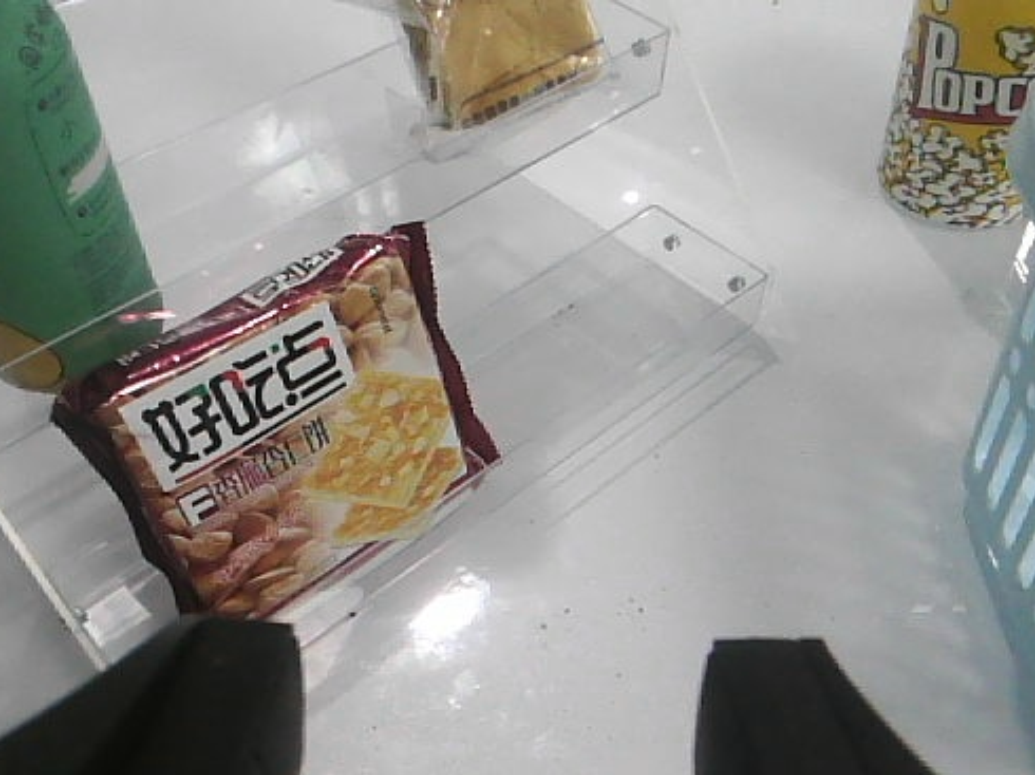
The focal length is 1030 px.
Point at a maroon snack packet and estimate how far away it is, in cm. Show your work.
Position in the image: (294, 431)
Endpoints: (132, 520), (449, 347)
Size in the image = √((449 − 132)² + (520 − 347)²) = 361 px
Physical size ≈ 13.7 cm
Depth = focal length × physical size ÷ size in the image = 1030 × 13.7 ÷ 361 = 39.1 cm
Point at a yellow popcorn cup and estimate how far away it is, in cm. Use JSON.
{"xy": [974, 53], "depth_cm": 50.2}
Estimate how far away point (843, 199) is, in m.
0.599
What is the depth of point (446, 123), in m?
0.435
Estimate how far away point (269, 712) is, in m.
0.099
